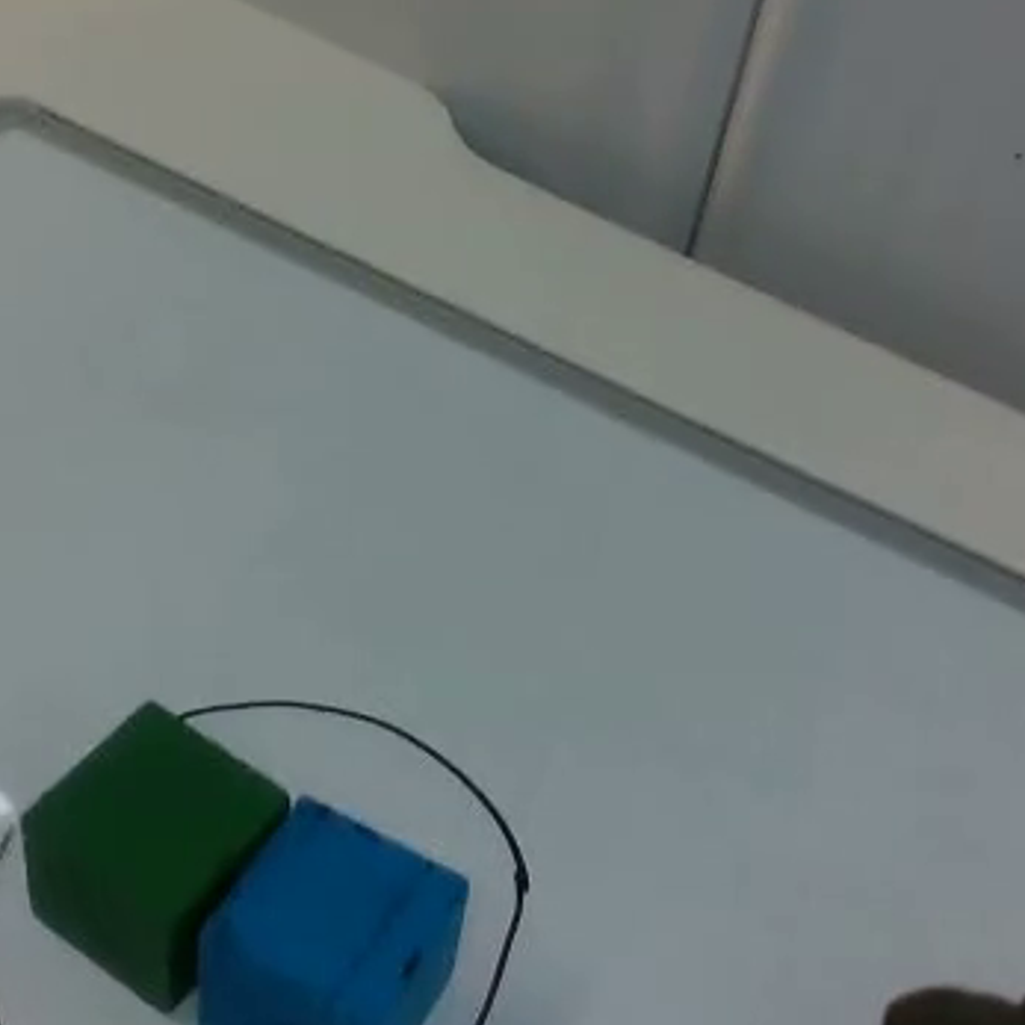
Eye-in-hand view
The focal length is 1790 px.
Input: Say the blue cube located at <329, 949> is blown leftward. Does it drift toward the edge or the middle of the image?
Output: The edge
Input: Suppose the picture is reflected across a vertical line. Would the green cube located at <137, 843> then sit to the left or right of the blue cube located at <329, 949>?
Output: Right
